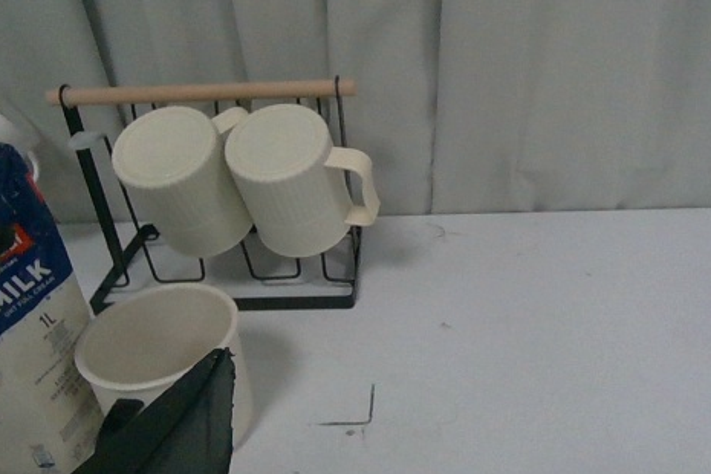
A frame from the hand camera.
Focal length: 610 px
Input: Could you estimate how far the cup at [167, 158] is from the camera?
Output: 42.1 cm
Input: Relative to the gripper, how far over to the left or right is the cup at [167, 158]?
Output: 17.5 cm left
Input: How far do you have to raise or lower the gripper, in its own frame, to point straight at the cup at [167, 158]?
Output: 10.7 cm down
